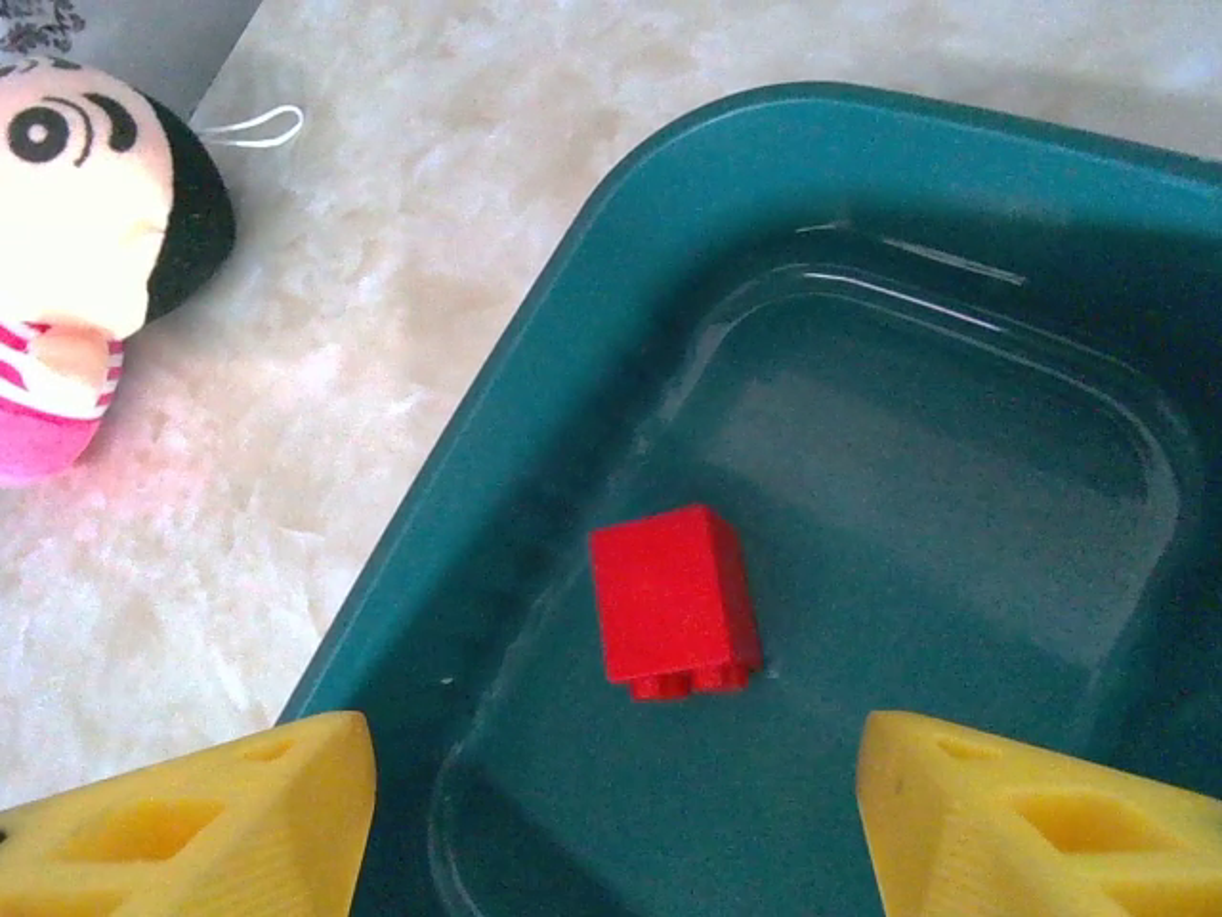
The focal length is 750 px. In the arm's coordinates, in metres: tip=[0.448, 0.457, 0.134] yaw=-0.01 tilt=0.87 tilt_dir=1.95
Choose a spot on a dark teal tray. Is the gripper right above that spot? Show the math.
Dark teal tray: at (478, 478)
Where the gripper would land: (791, 737)
Offset right in the image ≈ -0.064 m
Offset up in the image ≈ 0.062 m
Image right, in the arm's axes = (cos(yaw), sin(yaw)) = (cos(-0.01), sin(-0.01)) = (1.000, -0.010)
Image up, in the arm's axes = (-sin(yaw), cos(yaw)) = (0.010, 1.000)
Move = offset right × image right + offset up × image up = -0.064 × (1.000, -0.010) + 0.062 × (0.010, 1.000) = (-0.063, 0.063) m
New position = tip + move = (0.448, 0.457) + (-0.063, 0.063) = (0.385, 0.520) m
Length of the move = √((-0.063)² + 0.063²) = 0.089 m
Lined up (within 0.02 m)? 0.089 ≥ 0.02, so no
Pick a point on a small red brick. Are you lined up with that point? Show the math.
Small red brick: at (674, 595)
Where the gripper would land: (791, 737)
Offset right in the image ≈ -0.019 m
Offset up in the image ≈ 0.033 m
Image right, in the arm's axes = (cos(yaw), sin(yaw)) = (cos(-0.01), sin(-0.01)) = (1.000, -0.010)
Image up, in the arm's axes = (-sin(yaw), cos(yaw)) = (0.010, 1.000)
Move = offset right × image right + offset up × image up = -0.019 × (1.000, -0.010) + 0.033 × (0.010, 1.000) = (-0.019, 0.033) m
New position = tip + move = (0.448, 0.457) + (-0.019, 0.033) = (0.429, 0.490) m
Length of the move = √((-0.019)² + 0.033²) = 0.038 m
Lined up (within 0.02 m)? 0.038 ≥ 0.02, so no
